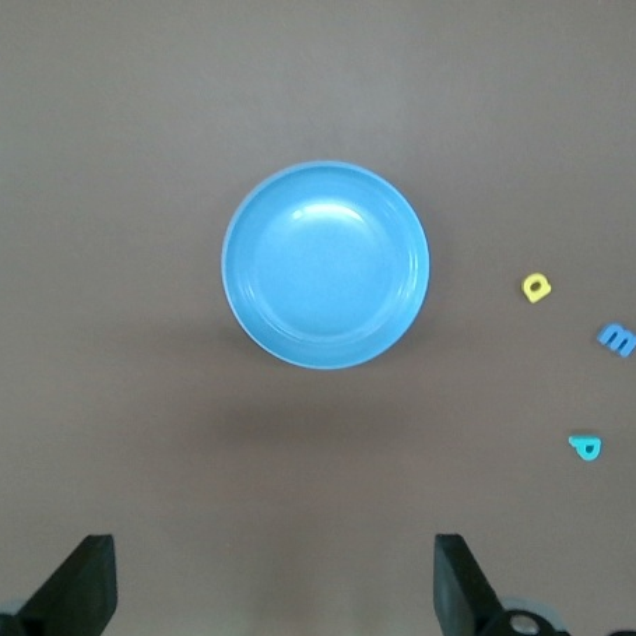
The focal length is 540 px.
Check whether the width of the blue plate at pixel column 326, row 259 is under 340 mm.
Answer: yes
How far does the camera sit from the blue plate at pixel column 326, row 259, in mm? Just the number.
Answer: 535
